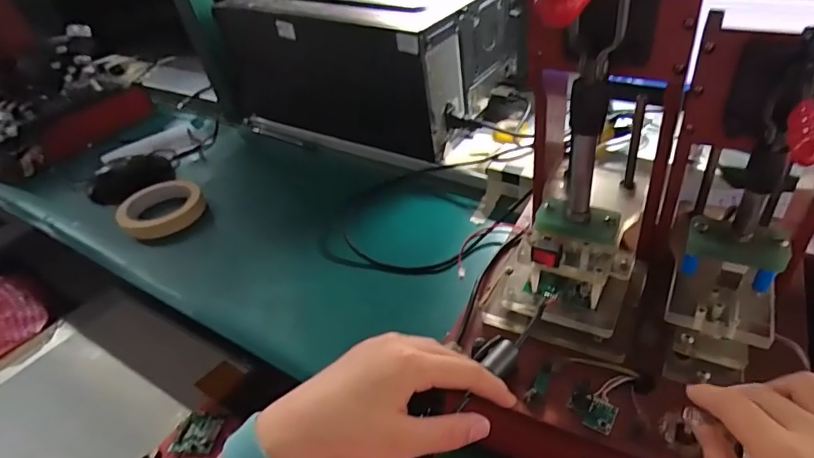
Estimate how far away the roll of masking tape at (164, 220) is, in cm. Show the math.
Opposite edges: (119, 226), (202, 193)
Physical span ≈ 12.0 cm
Span in pixels = √((202 - 119)² + (226 - 193)²) = 89 px
Focal length ≈ 490 px
Distance = focal length × physical span / span in pixels = 490 × 12.0 / 89 = 66.1 cm
